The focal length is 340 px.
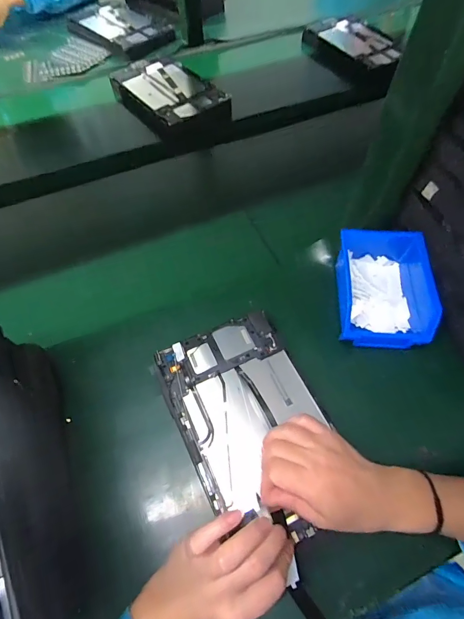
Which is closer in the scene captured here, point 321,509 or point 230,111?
point 321,509

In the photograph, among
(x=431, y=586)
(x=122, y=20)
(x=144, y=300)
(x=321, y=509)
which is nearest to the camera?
(x=321, y=509)

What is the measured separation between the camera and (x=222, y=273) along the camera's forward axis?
1.959 ft

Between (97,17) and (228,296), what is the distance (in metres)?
0.886

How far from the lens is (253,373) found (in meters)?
0.409

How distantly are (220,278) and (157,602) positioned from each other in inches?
16.95

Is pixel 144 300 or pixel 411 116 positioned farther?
pixel 144 300

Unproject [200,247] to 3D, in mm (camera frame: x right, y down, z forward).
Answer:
(-56, -111, 609)

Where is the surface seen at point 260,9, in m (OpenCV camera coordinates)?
(0.090, -0.946, 1.065)

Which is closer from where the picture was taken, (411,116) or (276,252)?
(411,116)

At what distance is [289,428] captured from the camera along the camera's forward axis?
1.058 feet

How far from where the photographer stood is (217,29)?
1029 mm

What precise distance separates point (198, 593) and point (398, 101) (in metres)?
0.545

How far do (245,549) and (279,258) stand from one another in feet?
1.315

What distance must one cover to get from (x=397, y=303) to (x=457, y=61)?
10.78 inches

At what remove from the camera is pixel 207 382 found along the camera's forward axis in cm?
40.1

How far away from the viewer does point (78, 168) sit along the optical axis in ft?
2.471

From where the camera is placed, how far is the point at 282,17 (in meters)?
1.112

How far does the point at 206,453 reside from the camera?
1.199 feet

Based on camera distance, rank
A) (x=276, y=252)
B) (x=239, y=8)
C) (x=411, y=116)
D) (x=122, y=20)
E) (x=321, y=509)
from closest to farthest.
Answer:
(x=321, y=509), (x=411, y=116), (x=276, y=252), (x=122, y=20), (x=239, y=8)

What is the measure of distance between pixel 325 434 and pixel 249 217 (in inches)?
15.45

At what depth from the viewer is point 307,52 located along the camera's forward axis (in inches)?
36.00

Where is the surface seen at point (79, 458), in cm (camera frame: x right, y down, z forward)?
(-23.2, 22.7, 52.9)
